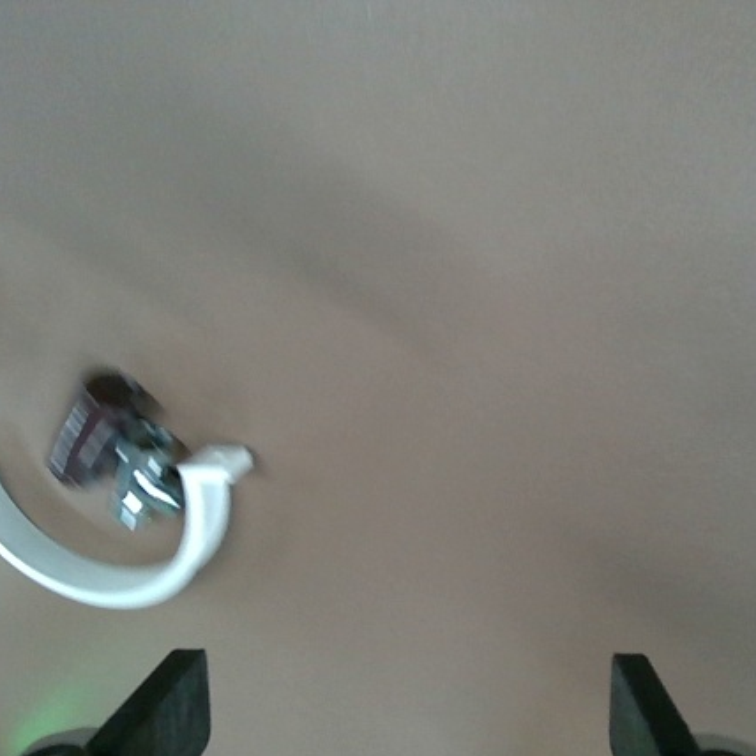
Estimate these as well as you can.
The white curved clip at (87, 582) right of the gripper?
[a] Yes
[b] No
[b] No

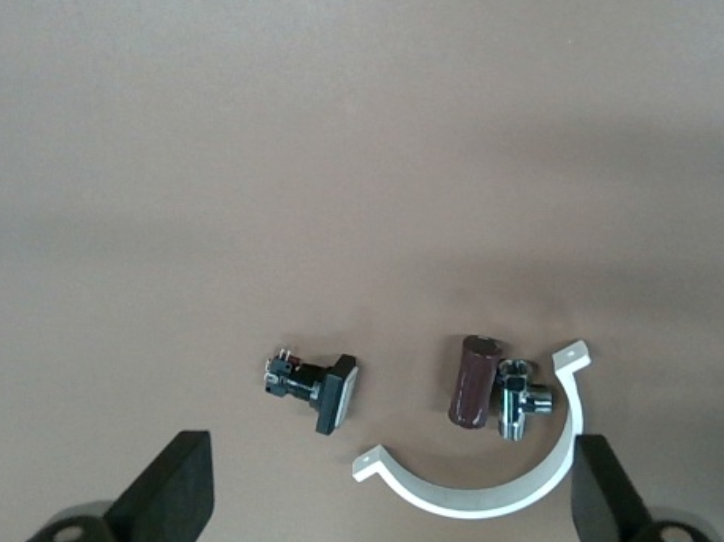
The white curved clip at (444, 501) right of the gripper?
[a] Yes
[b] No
[a] Yes

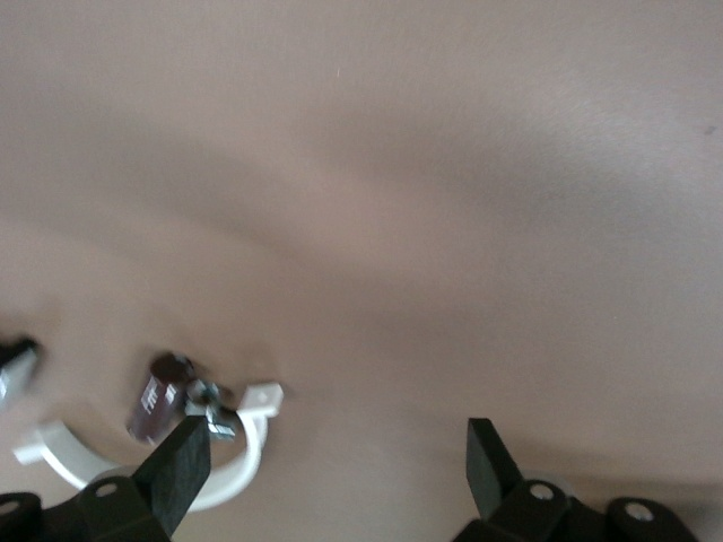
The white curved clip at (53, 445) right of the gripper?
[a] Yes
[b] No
[b] No

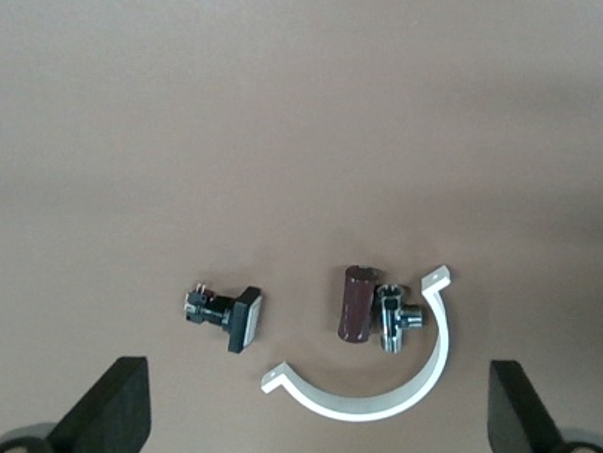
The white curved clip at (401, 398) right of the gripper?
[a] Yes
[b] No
[a] Yes

